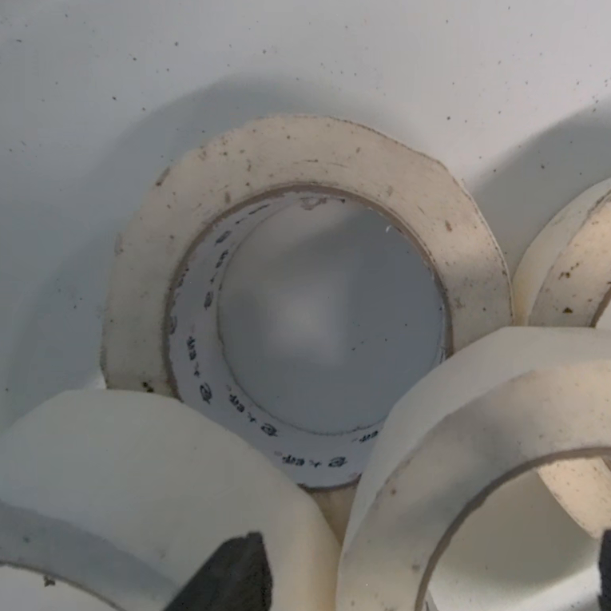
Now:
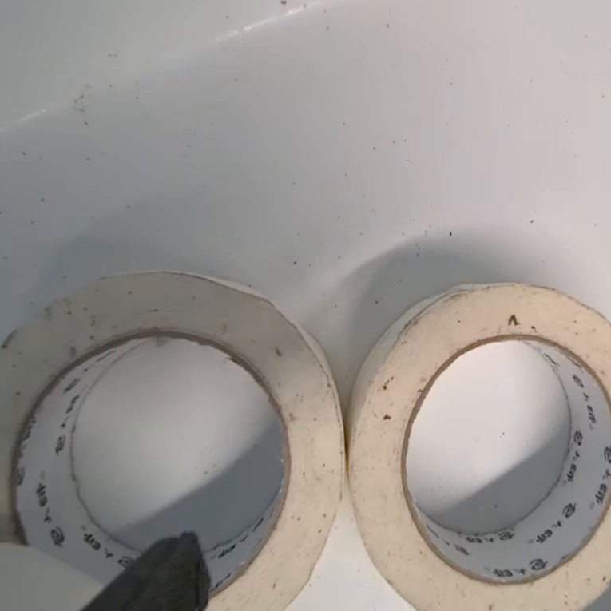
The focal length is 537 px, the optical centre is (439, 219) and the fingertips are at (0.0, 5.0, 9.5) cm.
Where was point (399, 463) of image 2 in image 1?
[580, 368]
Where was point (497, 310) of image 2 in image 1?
out of view
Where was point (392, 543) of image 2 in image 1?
[572, 456]
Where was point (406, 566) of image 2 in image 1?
[578, 481]
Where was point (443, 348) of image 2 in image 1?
out of view
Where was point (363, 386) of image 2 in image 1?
[533, 274]
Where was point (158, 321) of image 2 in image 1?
[318, 174]
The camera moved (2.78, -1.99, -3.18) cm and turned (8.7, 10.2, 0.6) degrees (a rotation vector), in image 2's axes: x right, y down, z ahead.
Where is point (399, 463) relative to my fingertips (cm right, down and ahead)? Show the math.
Match in image 1: (580, 368)
Lens distortion: small
Corrected for the turn = (580, 368) rotated by (-8.7, -10.2, -0.6) degrees = (488, 453)
Shift in x = 488 - 399 = 89 px
Pixels from centre = 488 - 439 = 49 px
Depth = (focal length × move right - pixels from centre × move ahead) / shift = (537 × 2.78 - 49 × (-3.18)) / 89 = (1492.86 - (-155.82)) / 89 = 1648.68 / 89 = 18.5 cm
Right of the camera ≈ -1.4 cm
Down from the camera ≈ 7.9 cm
From the fingertips = (right, down, depth) - fingertips = (-1.4, 7.9, 18.5) - (0.0, 5.0, 9.5) = (-1.4, 2.9, 9.0) cm
Would the fingertips close on that exact spot? no
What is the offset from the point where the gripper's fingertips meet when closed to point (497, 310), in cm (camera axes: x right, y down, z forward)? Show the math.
Match in image 1: out of view, so can't triangulate
Depth by eye ≈ 18.4 cm
Right of the camera ≈ 2.0 cm
Down from the camera ≈ 2.9 cm
From the fingertips = (right, down, depth) - fingertips = (2.0, 2.9, 18.4) - (0.0, 5.0, 9.5) = (2.0, -2.1, 8.9) cm
Would the fingertips close on that exact spot? no
